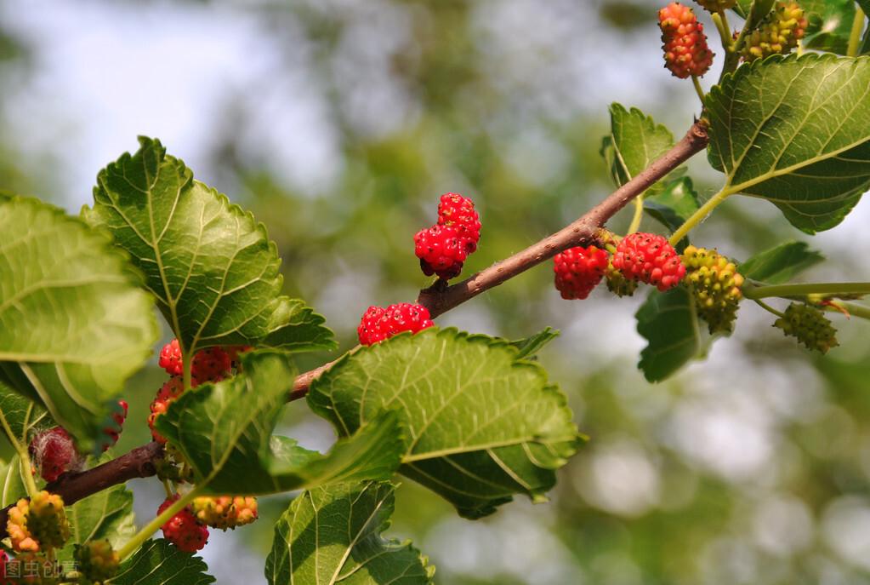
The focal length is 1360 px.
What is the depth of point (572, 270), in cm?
32.9
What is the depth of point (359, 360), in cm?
24.1
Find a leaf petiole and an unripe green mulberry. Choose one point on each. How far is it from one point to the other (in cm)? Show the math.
Leaf petiole: pixel (700, 215), depth ≈ 30.7 cm
Unripe green mulberry: pixel (713, 287), depth ≈ 31.0 cm
Offset in the image plane ≈ 1.7 cm
Depth offset = 31.0 - 30.7 = 0.3 cm
Total distance = sqrt(offset in the image plane^2 + depth offset^2) = sqrt(1.7^2 + 0.3^2) = 1.7 cm
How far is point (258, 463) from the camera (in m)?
0.229
